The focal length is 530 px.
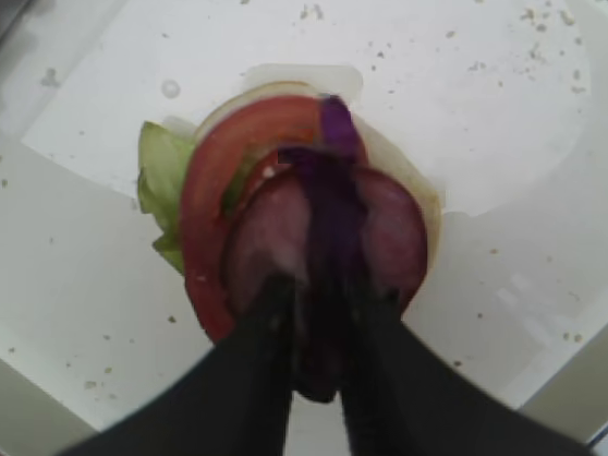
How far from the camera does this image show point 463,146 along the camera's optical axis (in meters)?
0.18

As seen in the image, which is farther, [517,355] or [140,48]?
[517,355]

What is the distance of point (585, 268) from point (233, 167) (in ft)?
0.42

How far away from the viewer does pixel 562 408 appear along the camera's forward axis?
194 millimetres

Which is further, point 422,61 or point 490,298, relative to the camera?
point 490,298

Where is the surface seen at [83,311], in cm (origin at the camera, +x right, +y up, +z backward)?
(-7.9, -3.0, -19.7)

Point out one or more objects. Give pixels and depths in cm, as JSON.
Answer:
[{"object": "meat patty", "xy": [394, 238], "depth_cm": 15.1}, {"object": "tomato slice", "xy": [209, 204], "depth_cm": 15.6}]

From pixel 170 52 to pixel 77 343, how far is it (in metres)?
0.11

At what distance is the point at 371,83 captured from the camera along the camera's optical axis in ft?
0.57

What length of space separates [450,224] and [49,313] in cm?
14.6

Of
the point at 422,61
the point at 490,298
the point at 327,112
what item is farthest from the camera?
the point at 490,298

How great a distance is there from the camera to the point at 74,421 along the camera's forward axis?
206 millimetres

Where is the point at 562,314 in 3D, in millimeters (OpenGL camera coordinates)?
(93, -31, -195)

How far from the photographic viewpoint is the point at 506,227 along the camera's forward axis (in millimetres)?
186

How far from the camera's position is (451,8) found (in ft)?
0.55

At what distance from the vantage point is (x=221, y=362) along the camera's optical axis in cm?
8.3

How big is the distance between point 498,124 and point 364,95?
0.05 m

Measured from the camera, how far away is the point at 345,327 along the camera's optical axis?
4.22 inches
